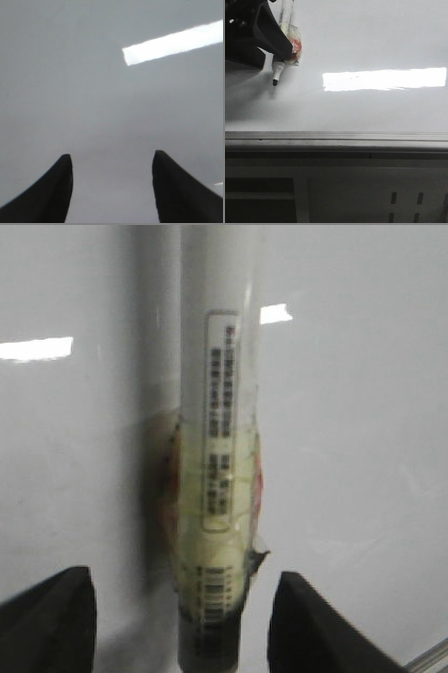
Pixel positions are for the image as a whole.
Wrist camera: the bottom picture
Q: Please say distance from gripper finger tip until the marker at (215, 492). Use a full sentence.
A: Measured from the fingertips, the marker at (215, 492) is 35 millimeters away.
